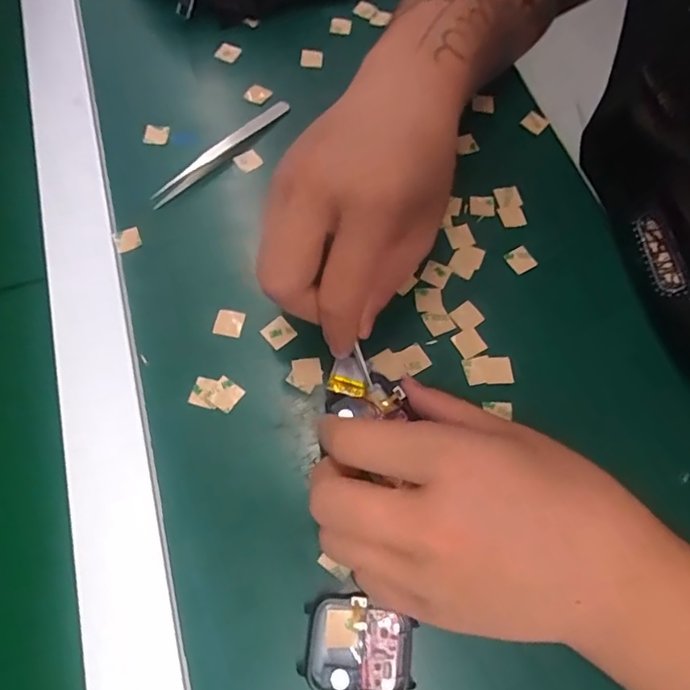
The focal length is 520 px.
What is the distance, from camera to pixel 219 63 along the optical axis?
377 millimetres

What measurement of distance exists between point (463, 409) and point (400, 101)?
0.145 meters

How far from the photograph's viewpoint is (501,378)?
10.97 inches

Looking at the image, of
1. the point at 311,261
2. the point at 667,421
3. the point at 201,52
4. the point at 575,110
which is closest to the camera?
the point at 311,261

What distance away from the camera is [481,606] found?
189 millimetres

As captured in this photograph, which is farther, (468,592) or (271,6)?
(271,6)

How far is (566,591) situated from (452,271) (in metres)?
0.181

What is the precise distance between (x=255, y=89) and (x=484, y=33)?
159 mm

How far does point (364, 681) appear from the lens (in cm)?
21.5

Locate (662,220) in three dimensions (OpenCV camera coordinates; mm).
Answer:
(180, -71, 292)

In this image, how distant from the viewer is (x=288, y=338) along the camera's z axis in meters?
0.285

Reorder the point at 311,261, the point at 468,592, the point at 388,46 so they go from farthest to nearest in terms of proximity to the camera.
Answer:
the point at 388,46 > the point at 311,261 > the point at 468,592

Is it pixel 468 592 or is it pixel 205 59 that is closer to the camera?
pixel 468 592

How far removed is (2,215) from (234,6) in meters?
0.516

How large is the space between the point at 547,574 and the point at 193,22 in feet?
1.370

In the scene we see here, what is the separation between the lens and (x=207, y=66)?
1.250 feet

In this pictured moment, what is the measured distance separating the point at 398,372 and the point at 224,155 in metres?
0.181

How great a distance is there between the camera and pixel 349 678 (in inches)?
8.41

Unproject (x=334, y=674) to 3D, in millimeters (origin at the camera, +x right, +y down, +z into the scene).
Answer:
(-5, 137, 214)

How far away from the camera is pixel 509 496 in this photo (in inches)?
7.28

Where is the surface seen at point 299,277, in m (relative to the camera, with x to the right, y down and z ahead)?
(-0.020, -0.029, 0.221)

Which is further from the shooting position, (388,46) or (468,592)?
(388,46)

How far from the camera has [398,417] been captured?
0.261m
